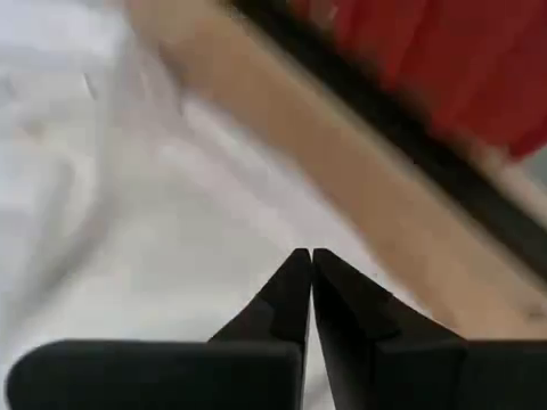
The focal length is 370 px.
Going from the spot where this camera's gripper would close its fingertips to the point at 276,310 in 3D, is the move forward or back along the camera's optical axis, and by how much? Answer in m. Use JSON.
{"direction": "back", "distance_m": 0.041}

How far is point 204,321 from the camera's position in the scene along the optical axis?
20.8 centimetres

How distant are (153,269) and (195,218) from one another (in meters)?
0.038

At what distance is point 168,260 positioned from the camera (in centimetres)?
22.0

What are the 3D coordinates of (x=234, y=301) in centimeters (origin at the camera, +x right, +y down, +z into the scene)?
(-2.2, 5.4, 21.0)

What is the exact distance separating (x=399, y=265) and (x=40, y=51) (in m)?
0.288

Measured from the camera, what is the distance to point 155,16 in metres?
0.272

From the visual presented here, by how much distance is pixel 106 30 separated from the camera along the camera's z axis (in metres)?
0.272

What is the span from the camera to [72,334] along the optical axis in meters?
0.212

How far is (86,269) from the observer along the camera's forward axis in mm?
222

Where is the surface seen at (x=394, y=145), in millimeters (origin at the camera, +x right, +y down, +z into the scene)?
(76, -37, 230)

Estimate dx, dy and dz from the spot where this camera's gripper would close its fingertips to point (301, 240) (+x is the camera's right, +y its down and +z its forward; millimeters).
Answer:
(3, 2, 108)

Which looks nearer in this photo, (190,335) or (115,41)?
(190,335)

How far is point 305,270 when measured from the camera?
0.291ft

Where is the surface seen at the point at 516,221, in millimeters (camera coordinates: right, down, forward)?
(142, 10, 209)

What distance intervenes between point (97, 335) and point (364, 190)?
0.574 ft

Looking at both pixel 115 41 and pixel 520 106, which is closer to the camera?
pixel 520 106

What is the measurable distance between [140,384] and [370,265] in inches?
7.44

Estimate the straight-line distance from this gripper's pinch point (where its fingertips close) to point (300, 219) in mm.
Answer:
112

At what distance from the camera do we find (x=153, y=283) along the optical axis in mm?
217

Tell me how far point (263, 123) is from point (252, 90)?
26 mm

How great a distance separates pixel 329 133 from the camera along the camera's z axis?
9.27 inches

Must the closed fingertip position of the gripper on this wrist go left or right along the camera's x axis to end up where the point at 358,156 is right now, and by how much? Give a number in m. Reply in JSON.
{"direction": "right", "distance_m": 0.039}

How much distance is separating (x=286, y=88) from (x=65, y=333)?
0.200 meters
